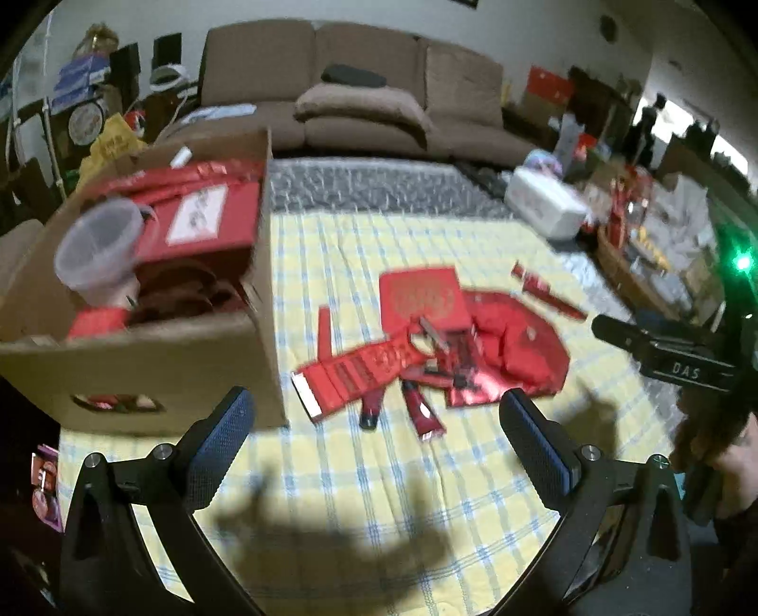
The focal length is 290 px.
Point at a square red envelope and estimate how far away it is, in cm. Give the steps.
Position in the image: (422, 296)
Edge pixels: (380, 303), (464, 297)
Span in the image = sqrt((464 - 380)^2 + (303 - 297)^2) = 84 px
Actual span: about 9.8 cm
Depth = focal length * actual span / span in the image = 290 * 9.8 / 84 = 33.8 cm
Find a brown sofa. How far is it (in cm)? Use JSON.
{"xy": [363, 132], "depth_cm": 96.8}
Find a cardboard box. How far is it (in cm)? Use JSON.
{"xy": [141, 355], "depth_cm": 10.7}
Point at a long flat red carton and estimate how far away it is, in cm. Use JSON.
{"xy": [350, 379], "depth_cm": 24.9}
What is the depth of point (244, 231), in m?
0.23
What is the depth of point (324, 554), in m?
0.15
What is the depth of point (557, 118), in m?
1.50
